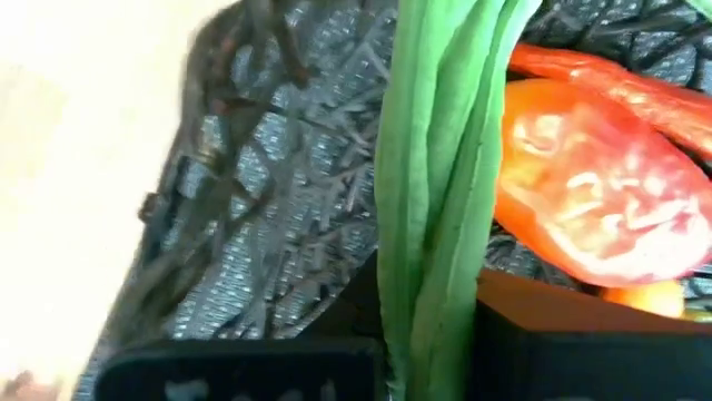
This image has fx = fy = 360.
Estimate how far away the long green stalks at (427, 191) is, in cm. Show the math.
Real span ~ 2.4 cm
Opposite edges: (375, 182), (493, 204)
Apparent span = sqrt((493 - 375)**2 + (204 - 182)**2) = 120 px
Distance from the camera = focal length * real span / apparent span = 360 * 2.4 / 120 = 7.2 cm
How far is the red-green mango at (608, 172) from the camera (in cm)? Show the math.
Real span ~ 6.8 cm
Opposite edges: (597, 285), (616, 103)
Apparent span = sqrt((616 - 597)**2 + (285 - 103)**2) = 183 px
Distance from the camera = focal length * real span / apparent span = 360 * 6.8 / 183 = 13.4 cm
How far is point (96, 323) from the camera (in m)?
0.18
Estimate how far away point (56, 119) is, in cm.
15.5
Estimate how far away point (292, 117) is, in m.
0.17
